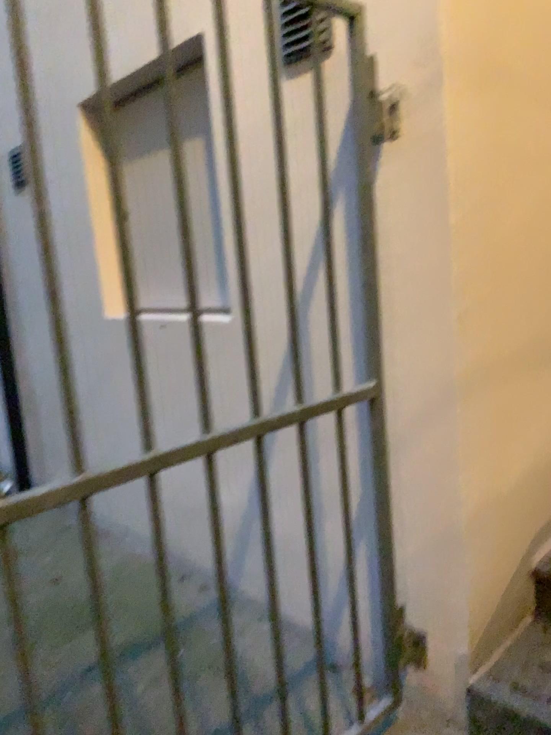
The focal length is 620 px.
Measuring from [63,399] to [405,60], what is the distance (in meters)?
2.50

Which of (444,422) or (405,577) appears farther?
(405,577)

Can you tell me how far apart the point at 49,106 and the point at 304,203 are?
1.47 metres

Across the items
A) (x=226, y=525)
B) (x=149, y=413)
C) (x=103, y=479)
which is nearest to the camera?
(x=103, y=479)

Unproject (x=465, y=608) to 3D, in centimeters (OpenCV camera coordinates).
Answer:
(47, 61, 151)

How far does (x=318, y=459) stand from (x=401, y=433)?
0.98ft

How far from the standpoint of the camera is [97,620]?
1.59 metres

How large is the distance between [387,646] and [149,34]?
2.08 meters

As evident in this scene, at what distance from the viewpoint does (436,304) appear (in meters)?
1.41

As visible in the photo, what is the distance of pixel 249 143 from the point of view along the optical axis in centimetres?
176

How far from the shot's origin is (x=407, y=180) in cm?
140

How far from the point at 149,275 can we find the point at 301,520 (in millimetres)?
1131

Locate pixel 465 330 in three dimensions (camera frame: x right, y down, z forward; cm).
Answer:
(45, -7, 145)

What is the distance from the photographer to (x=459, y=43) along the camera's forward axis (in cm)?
132

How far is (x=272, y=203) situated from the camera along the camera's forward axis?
1.75m

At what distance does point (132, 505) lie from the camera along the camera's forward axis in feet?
8.43

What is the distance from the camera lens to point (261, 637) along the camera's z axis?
73.5 inches

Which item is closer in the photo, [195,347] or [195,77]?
[195,77]

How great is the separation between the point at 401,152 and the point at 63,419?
2.45 meters

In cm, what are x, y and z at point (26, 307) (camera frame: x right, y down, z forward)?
(-132, -28, 329)

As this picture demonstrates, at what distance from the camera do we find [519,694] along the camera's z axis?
1436 mm

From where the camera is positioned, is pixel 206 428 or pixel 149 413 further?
pixel 149 413

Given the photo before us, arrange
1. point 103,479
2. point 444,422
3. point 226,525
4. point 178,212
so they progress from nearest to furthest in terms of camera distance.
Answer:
1. point 103,479
2. point 178,212
3. point 444,422
4. point 226,525
